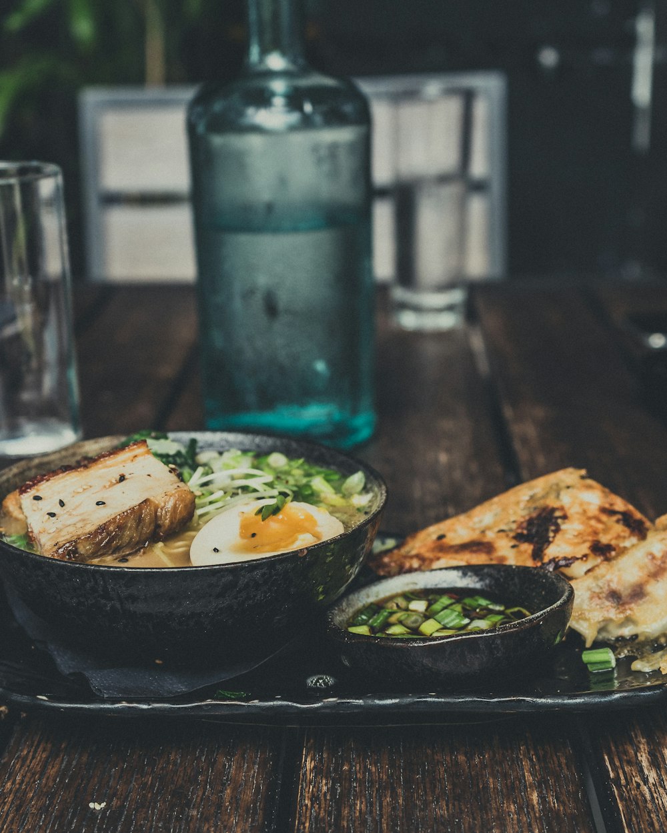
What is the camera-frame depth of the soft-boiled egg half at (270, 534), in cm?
64.9
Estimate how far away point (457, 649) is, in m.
0.602
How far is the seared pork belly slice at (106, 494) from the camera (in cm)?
64.7
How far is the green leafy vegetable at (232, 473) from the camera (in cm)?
69.3
